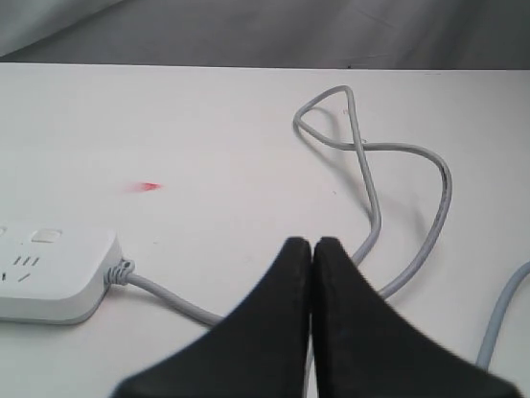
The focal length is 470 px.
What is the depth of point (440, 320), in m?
0.324
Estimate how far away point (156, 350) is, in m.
0.303
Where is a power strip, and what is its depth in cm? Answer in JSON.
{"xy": [54, 267], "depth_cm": 31.8}
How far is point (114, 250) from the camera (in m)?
0.348
